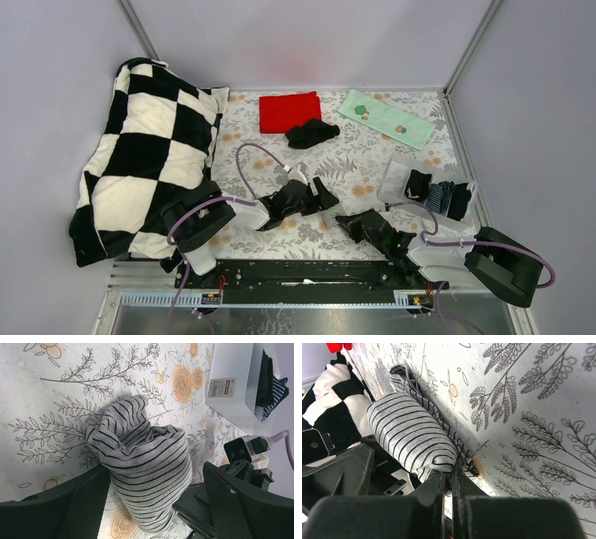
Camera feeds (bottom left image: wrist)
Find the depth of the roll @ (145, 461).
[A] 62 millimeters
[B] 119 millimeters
B
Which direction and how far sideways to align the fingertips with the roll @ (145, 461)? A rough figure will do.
8 millimeters left.
